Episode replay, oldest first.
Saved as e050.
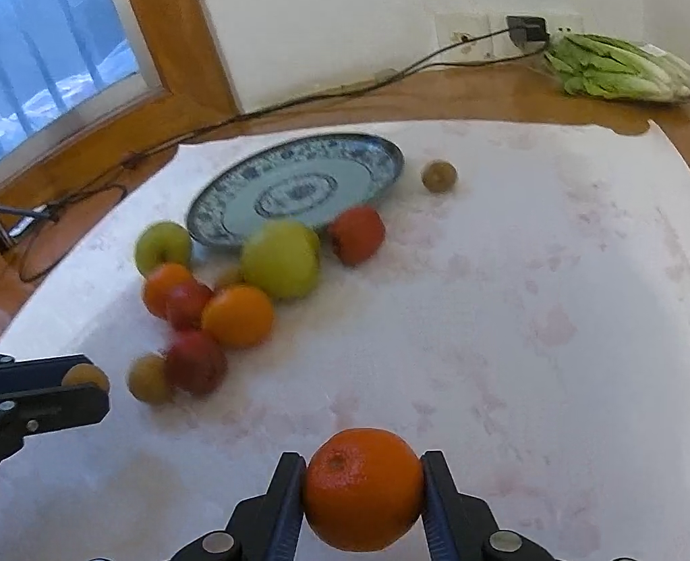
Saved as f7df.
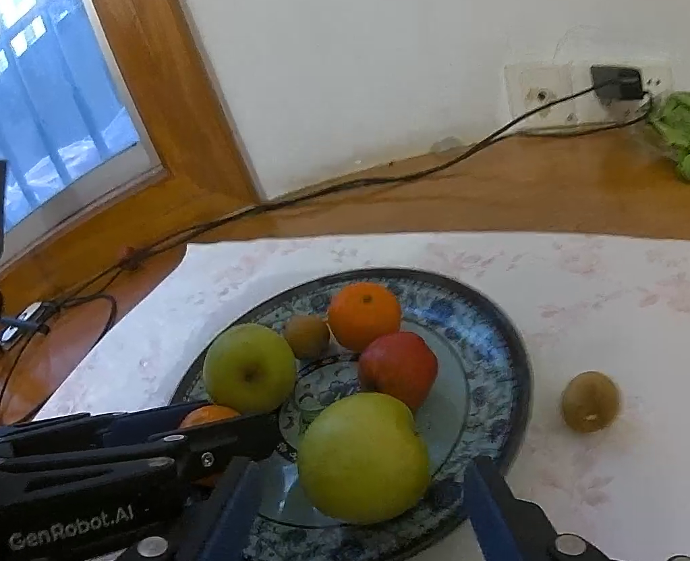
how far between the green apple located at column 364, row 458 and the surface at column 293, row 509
Approx. 5cm.
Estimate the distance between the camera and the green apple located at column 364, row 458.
Approx. 11cm.
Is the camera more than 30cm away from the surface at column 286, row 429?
No.
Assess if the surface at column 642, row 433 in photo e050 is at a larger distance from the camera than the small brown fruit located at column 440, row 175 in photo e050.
No.
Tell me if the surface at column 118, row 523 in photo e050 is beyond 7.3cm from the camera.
Yes.
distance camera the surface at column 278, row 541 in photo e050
Approx. 7cm.
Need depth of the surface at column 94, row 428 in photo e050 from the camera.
Approx. 20cm.
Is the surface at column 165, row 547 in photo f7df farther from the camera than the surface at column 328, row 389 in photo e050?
No.
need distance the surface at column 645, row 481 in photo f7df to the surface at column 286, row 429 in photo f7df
Approx. 16cm.
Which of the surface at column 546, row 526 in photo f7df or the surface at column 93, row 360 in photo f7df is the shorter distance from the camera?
The surface at column 546, row 526 in photo f7df.
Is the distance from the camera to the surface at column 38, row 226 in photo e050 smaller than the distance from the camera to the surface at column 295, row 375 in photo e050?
No.
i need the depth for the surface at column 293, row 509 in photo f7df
Approx. 14cm.
